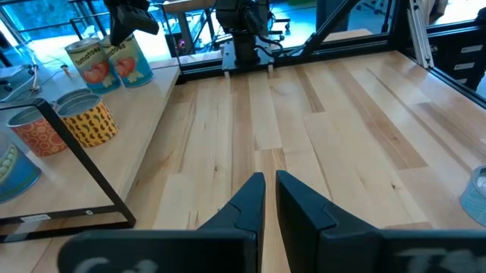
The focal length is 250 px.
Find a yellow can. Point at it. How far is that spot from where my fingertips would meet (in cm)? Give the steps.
Where the fingertips would meet: at (268, 181), depth ≈ 11.0 cm
Yellow can: at (85, 114), depth ≈ 34.7 cm
Forward = object depth − fingertip depth = 34.7 − 11.0 = 23.7 cm
Right of the fingertips ≈ -23.8 cm
Down from the fingertips ≈ -5.3 cm
Total distance = √(forward² + right² + down²) = √(23.7² + (-23.8)² + (-5.3)²) = 34.0 cm
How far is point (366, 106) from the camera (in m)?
0.43
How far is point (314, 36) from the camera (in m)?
0.59
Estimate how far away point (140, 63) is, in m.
0.51
